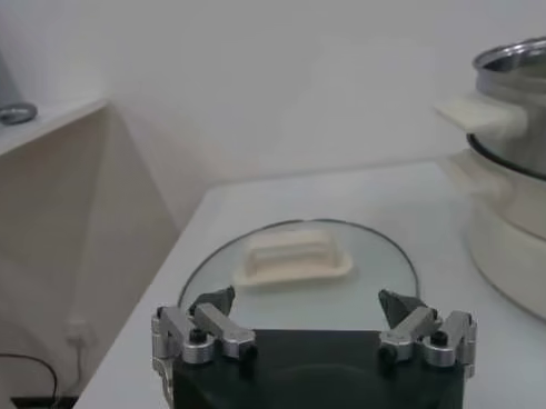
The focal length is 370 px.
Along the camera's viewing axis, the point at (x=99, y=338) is 1040mm out.
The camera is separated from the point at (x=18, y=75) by 720mm.
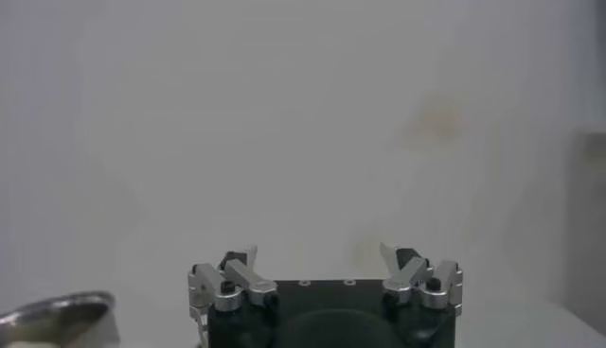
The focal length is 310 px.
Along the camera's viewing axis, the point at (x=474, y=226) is 477mm out.
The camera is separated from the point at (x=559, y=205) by 462mm.
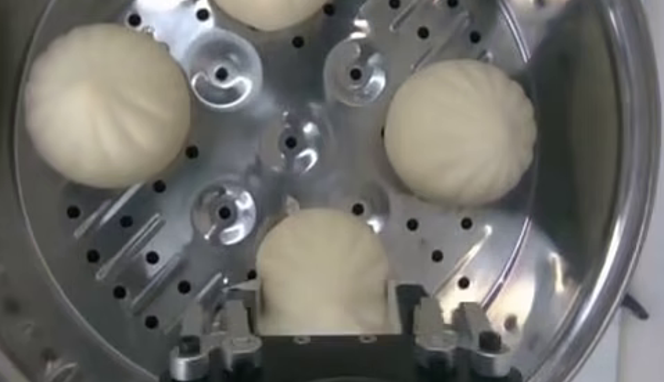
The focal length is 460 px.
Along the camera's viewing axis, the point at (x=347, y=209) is 254mm out.
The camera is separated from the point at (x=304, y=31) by 249mm.
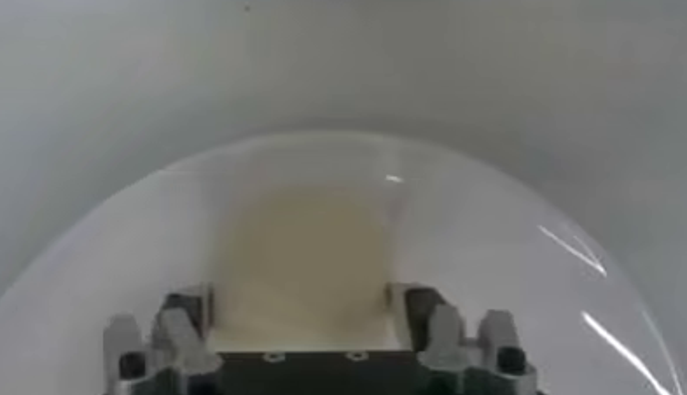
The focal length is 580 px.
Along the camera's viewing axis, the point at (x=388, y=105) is 252mm out.
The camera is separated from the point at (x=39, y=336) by 215mm.
